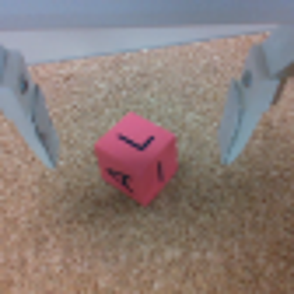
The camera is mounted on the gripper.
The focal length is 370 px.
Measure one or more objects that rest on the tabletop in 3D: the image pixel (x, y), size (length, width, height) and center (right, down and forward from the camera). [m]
1. pink letter cube: [138, 155], [0.036, 0.036, 0.037], [-0.005, 0.009, 0.222] m

